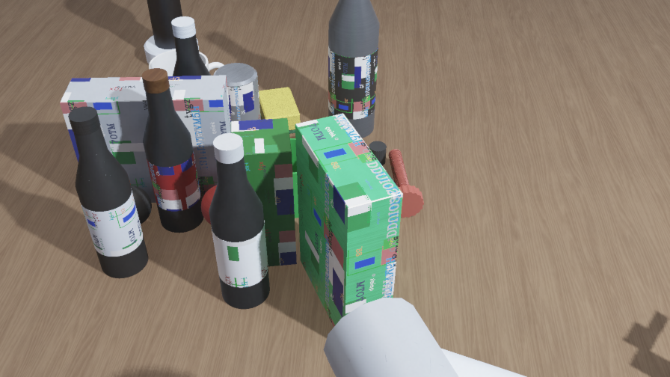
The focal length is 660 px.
Distance of the sponge at pixel (279, 106) from the lens (metres)? Reply in plain English.
I'd estimate 1.083 m.

How much farther from the camera is point (449, 156) than the bottle at pixel (170, 157) (metres)? Reply in plain English.
About 0.218 m further away.

Of point (382, 235) and point (310, 296), which sits deeper in the scene? Reply in plain English.
My answer is point (310, 296).

how far away is the bolt at pixel (409, 192) from the camera in this shot
Measure in metres. Reply in plain English.
The camera is 0.905 m from the bolt at pixel (409, 192).

Checking: how far is point (315, 282) from my camera right now (metres)? Reply in plain English.
I'd estimate 0.817 m.

From where this photo was taken, how far away is point (259, 298) (metres)? Reply in plain English.
It's about 0.807 m away.

how far apart the bolt at pixel (409, 192) and point (449, 156)
Measure in metres. Reply in plain English.
~0.169 m

